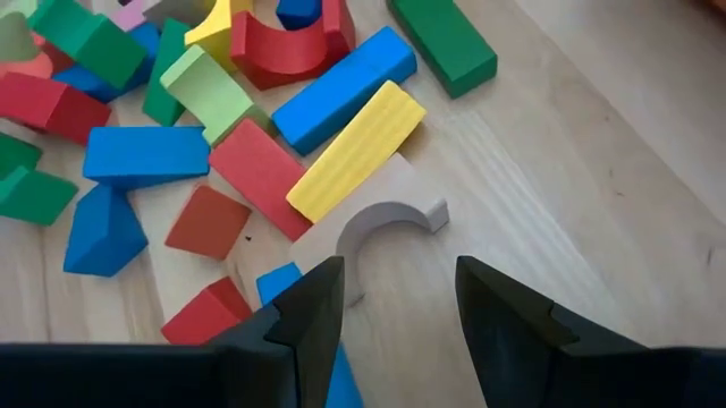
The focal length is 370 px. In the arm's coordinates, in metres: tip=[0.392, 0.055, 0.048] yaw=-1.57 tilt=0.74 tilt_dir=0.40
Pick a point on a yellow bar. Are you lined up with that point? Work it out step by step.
Yellow bar: at (357, 152)
Going straight down, the gripper lands at: (431, 282)
Error right in the image ≈ -0.027 m
Error up in the image ≈ 0.055 m
Image right, in the arm's axes = (cos(yaw), sin(yaw)) = (cos(-1.57), sin(-1.57)) = (0.001, -1.000)
Image up, in the arm's axes = (-sin(yaw), cos(yaw)) = (1.000, 0.001)
Move = error right × image right + error up × image up = -0.027 × (0.001, -1.000) + 0.055 × (1.000, 0.001) = (0.055, 0.027) m
New position = tip + move = (0.392, 0.055) + (0.055, 0.027) = (0.447, 0.082) m
Distance to move = √(0.055² + 0.027²) = 0.061 m
Lined up (within 0.02 m)? 0.061 ≥ 0.02, so no
